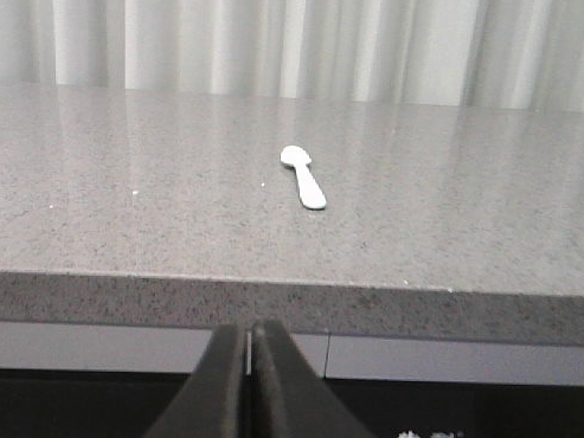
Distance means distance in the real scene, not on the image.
Compute the norm of the vector from the point at (393, 255) to the point at (498, 358). That's roughly 4.1 inches.
Compute the depth of the point at (23, 372) in camera coordinates. About 16.3 inches.
How far is the point at (33, 368) away from the point at (91, 184)? Straight line: 7.2 inches.
Is it the case that the point at (91, 184) is closer to the camera than the point at (33, 368)? True or false? False
